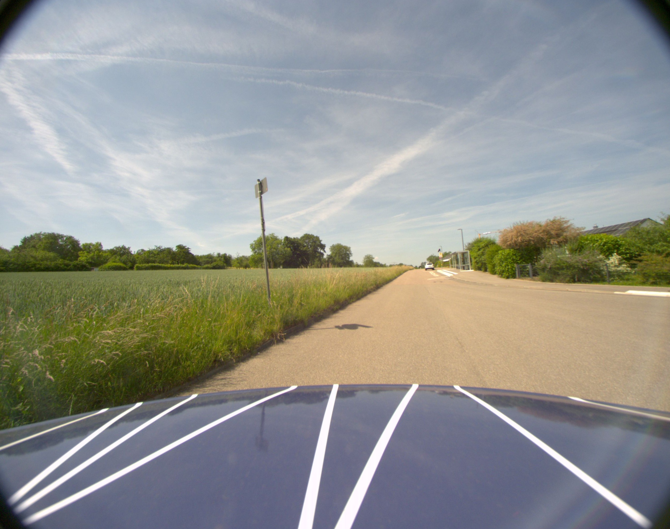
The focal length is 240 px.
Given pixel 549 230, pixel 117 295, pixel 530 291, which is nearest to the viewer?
pixel 117 295

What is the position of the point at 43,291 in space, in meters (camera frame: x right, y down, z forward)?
(-6.94, 0.58, 5.57)

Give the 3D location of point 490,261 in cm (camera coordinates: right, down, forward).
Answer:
(1438, -54, 2195)

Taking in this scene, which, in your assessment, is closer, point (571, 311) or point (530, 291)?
point (571, 311)

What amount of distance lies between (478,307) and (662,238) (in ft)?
51.5

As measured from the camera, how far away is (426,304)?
32.3 ft

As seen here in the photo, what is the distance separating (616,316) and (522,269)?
12.5 m

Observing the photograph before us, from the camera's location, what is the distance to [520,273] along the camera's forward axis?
17891 mm

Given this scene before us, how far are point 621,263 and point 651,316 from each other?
33.9 ft

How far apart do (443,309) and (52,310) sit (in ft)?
33.0

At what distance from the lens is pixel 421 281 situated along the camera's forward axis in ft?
73.8

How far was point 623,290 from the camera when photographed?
11.9m

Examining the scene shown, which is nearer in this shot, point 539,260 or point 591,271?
point 591,271

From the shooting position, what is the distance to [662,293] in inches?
425

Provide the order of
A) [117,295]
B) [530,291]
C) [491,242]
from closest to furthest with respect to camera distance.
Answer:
[117,295], [530,291], [491,242]

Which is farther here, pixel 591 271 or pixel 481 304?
pixel 591 271

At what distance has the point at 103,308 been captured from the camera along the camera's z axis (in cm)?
453

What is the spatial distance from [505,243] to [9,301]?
2438 cm

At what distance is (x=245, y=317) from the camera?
5.02 m

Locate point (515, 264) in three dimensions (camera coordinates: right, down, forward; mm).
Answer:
(13743, -198, 18030)

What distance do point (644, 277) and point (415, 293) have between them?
11790mm

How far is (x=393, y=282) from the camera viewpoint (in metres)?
22.2

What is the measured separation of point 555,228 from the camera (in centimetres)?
1694
